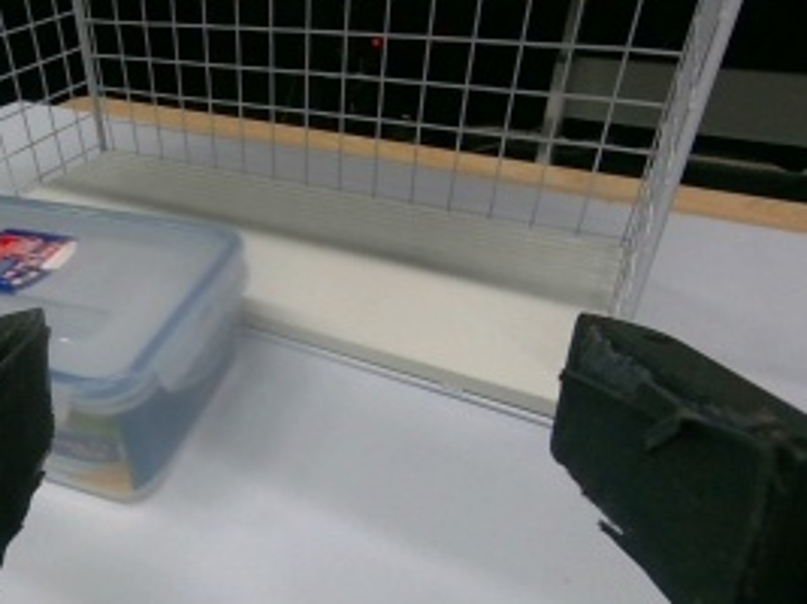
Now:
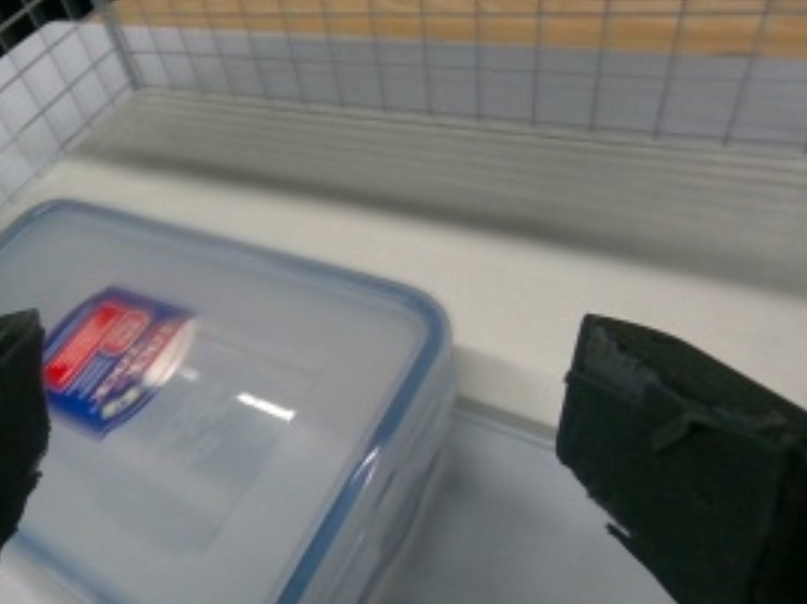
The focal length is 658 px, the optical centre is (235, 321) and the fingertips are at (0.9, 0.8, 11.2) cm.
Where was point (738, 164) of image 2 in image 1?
[538, 237]
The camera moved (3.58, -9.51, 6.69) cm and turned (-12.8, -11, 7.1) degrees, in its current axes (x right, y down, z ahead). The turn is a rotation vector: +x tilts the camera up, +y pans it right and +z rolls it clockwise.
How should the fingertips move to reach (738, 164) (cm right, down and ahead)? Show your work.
Match in image 1: (538, 237)
Lens distortion: small
With the camera's turn undone = (538, 237) rotated by (12.8, 11, -7.1) degrees = (711, 6)
Shift in y = 6 − 164 = -158 px
Pixels from centre = 6 − 321 = -315 px
Depth = (focal length × move down − pixels from centre × move ahead) ÷ shift = (658 × (-9.51) − (-315) × 6.69) ÷ (-158) = (-6257.58 − (-2107.35)) ÷ (-158) = -4150.23 ÷ (-158) = 26.3 cm
Right of the camera ≈ 20.3 cm
Down from the camera ≈ -6.4 cm
Offset = (right, down, depth) − fingertips = (20.3, -6.4, 26.3) − (0.9, 0.8, 11.2) = (19.4, -7.2, 15.1) cm
Would closing now pinch that exact spot? no
